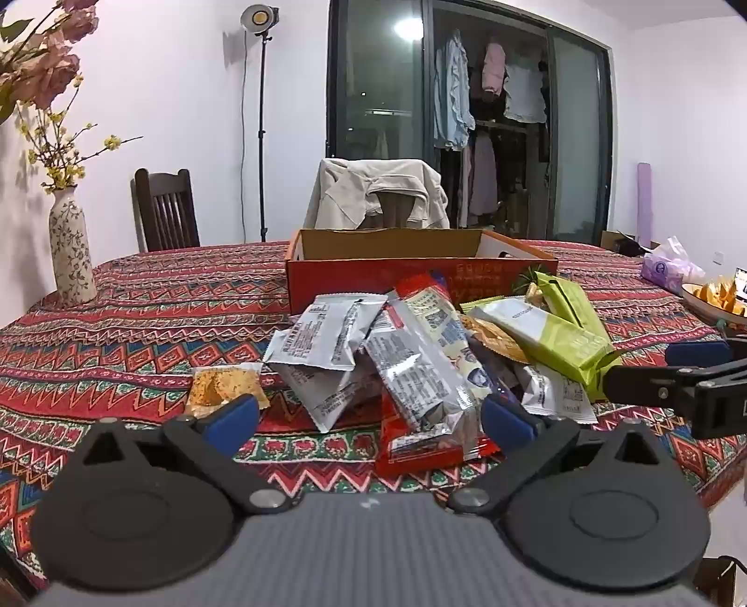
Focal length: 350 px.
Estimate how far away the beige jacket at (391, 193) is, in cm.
139.7
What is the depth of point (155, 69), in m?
0.756
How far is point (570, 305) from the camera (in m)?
0.282
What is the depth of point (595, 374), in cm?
22.5
